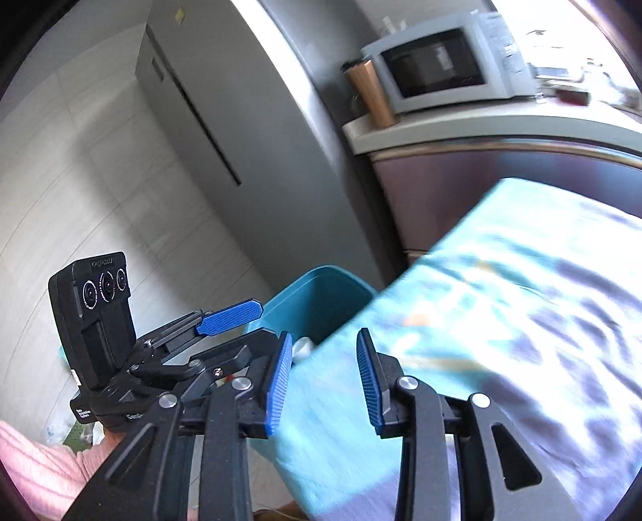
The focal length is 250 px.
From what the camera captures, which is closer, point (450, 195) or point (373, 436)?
point (373, 436)

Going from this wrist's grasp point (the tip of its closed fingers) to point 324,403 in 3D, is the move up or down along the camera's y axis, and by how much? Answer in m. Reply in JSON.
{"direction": "down", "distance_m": 0.070}

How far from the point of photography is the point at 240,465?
1.79 inches

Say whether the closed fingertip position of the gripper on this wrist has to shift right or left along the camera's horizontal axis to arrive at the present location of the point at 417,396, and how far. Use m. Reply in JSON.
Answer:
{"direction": "right", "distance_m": 0.029}

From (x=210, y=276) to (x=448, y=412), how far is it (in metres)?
1.42

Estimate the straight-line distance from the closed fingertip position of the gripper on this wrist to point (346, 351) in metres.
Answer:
0.10

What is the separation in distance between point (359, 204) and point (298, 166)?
0.20 m

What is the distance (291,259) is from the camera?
1.09 metres

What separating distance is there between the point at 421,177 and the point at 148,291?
1.32 metres

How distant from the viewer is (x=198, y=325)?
0.639ft

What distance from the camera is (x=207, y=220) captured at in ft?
4.09

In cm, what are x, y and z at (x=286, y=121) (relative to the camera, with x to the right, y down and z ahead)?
(-9.4, -40.1, 53.7)

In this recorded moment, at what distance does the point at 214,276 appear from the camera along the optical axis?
1.32 m

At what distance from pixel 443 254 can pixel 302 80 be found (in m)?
0.54

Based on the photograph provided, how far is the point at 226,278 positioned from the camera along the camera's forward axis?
1375 millimetres

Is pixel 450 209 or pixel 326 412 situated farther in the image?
pixel 450 209

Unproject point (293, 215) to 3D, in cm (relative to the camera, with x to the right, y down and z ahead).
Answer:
(-10.4, -21.8, 83.4)

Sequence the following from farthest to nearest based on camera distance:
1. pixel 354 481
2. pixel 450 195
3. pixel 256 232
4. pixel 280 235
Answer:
1. pixel 256 232
2. pixel 280 235
3. pixel 450 195
4. pixel 354 481

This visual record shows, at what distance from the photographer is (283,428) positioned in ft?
0.61

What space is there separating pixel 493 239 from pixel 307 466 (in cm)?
28.9

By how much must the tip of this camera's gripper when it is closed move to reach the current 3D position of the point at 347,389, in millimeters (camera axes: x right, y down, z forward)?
(20, 58, 62)

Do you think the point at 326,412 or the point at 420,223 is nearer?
the point at 326,412

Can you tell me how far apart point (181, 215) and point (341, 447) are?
1.34 metres

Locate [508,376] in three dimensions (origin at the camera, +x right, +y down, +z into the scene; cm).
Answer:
(13.3, 7.1, 12.9)

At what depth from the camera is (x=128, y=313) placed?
132 mm

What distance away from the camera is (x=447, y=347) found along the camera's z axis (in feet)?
0.57

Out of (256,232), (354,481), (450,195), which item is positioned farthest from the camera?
(256,232)
